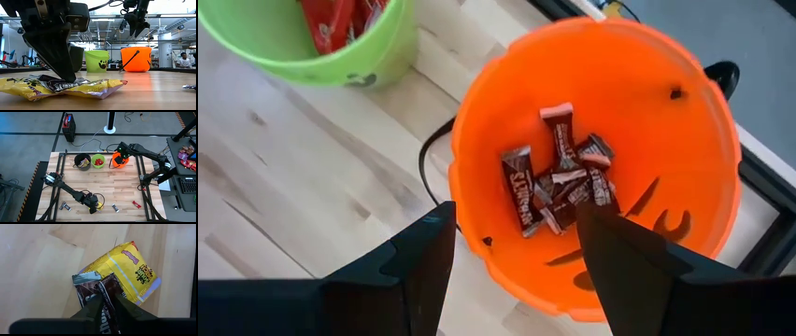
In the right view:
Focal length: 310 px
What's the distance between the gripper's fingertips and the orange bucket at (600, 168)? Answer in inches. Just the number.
8.1
